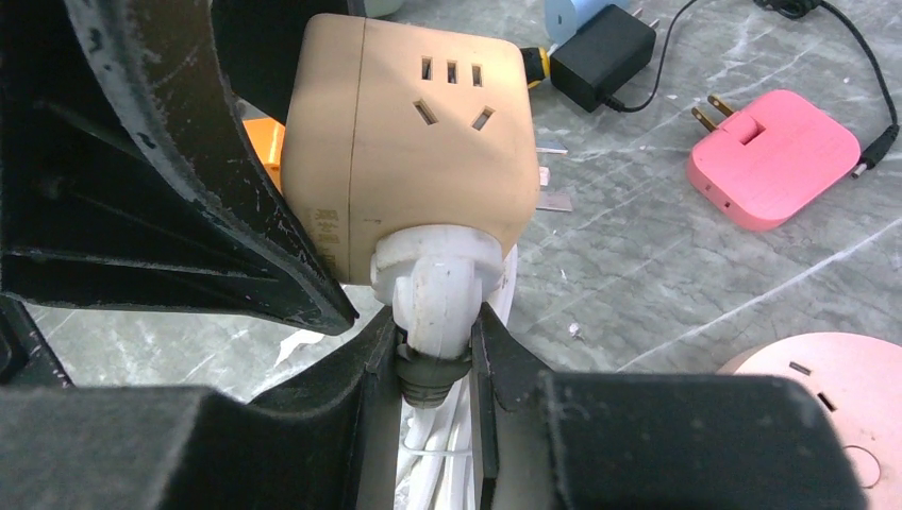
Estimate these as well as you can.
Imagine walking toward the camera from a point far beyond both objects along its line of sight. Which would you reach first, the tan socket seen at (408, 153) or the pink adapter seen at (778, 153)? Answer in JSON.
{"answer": "the pink adapter"}
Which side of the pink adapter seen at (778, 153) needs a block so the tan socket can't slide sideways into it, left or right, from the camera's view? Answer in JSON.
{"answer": "left"}
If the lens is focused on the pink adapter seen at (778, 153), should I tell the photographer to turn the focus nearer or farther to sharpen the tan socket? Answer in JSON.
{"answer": "nearer"}
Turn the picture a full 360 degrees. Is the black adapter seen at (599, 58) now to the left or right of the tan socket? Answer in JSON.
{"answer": "right"}
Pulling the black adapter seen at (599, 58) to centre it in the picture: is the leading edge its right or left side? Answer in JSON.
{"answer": "left"}
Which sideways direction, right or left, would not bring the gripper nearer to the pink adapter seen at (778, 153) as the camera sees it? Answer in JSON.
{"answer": "left"}
